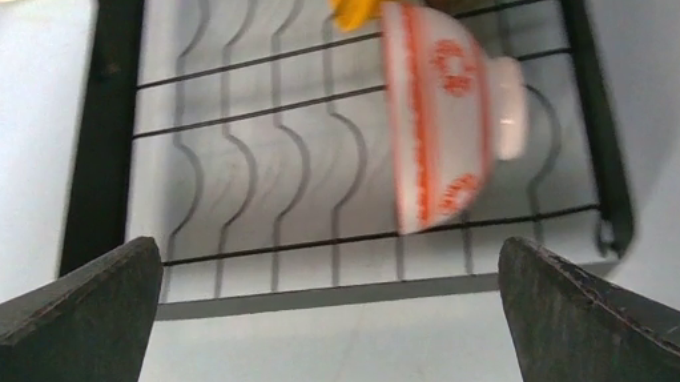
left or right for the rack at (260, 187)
left
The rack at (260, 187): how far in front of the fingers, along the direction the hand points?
about 0.135 meters
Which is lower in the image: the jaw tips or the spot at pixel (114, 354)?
the spot at pixel (114, 354)
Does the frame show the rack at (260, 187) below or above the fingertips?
above
